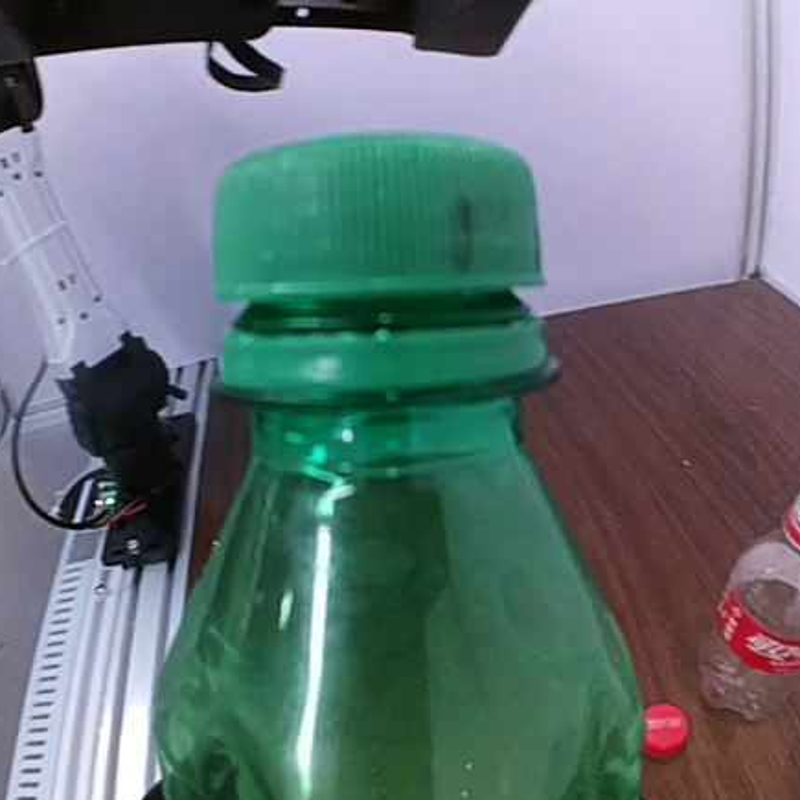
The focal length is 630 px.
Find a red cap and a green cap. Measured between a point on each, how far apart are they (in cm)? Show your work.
Red cap: at (668, 727), depth ≈ 29.4 cm
Green cap: at (377, 252), depth ≈ 5.4 cm
Difference in the image plane ≈ 23.7 cm
Depth difference = 29.4 - 5.4 = 24.0 cm
Straight-line distance = √(difference in the image plane² + depth difference²) = √(23.7² + 24.0²) = 33.7 cm
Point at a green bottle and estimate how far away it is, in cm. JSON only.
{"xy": [398, 699], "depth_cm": 5.4}
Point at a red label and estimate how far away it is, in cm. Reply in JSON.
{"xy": [762, 651], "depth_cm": 25.0}
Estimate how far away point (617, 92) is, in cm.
58.7
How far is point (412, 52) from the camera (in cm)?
53.9
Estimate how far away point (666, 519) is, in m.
0.427
